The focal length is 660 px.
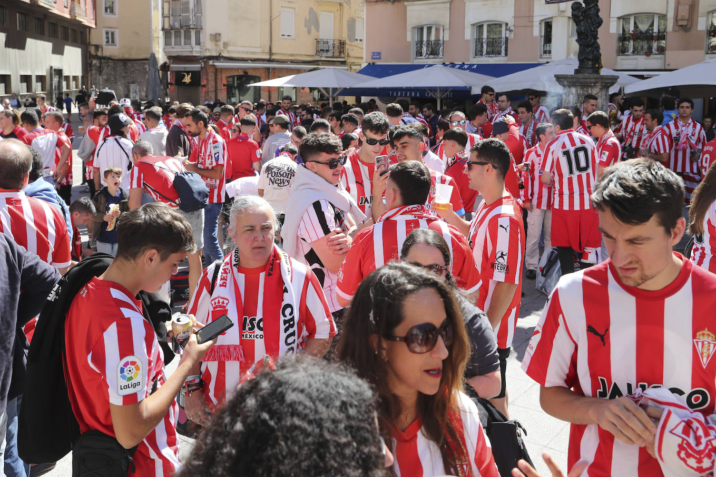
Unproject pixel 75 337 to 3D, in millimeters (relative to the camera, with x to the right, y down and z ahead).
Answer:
(-1055, 370, 2444)

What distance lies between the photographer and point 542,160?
25.0ft

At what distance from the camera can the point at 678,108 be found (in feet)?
35.2

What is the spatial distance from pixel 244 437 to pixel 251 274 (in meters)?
2.04

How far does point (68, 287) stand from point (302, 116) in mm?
15792

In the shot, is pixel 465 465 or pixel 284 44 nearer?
pixel 465 465

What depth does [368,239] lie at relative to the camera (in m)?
3.72

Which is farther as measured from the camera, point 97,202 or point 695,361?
point 97,202

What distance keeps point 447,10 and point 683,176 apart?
17280 millimetres

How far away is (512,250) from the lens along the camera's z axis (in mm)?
4036

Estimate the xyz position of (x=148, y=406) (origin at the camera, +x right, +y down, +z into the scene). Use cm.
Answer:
(-77, 62, 241)

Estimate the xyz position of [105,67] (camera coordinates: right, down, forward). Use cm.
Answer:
(-1910, -1298, 4959)

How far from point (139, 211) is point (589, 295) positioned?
1726mm

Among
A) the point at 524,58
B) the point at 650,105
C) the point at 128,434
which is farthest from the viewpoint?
the point at 524,58

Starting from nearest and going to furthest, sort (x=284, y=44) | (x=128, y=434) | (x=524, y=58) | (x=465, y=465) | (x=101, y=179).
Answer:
(x=465, y=465), (x=128, y=434), (x=101, y=179), (x=524, y=58), (x=284, y=44)

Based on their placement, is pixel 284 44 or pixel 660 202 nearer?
pixel 660 202

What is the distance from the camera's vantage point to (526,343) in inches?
235

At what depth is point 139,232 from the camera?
2.53 metres

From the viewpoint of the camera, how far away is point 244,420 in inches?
46.5

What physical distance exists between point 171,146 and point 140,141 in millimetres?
1595

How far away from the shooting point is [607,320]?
215cm

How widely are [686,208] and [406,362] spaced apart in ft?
36.6

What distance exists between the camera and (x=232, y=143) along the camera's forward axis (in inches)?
375
